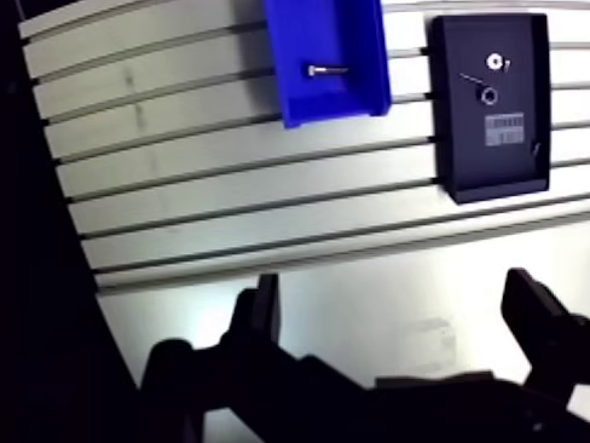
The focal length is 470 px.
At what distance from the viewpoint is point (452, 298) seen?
1.877 feet

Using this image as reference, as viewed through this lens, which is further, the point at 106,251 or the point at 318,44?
the point at 106,251

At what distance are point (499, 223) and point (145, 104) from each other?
44.4 cm

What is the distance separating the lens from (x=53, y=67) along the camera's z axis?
451mm

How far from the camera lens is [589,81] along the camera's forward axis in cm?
47.0

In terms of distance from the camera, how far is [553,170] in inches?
20.25

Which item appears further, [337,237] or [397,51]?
[337,237]

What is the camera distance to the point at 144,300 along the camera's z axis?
0.56m

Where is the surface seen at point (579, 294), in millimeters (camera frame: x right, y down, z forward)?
(416, 106, 581)

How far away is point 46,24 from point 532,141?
0.57m

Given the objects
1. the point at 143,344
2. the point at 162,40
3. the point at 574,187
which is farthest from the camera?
the point at 143,344

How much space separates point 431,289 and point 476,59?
286 millimetres

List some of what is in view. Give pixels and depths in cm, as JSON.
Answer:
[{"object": "label", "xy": [507, 126], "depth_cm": 48.5}]

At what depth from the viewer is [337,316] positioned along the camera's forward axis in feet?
1.89

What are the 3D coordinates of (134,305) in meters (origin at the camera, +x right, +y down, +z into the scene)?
(-0.205, 0.107, 0.562)

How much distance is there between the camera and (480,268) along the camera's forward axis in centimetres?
55.5

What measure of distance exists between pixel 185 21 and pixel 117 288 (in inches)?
13.21

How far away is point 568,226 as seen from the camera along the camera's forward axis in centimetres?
53.5
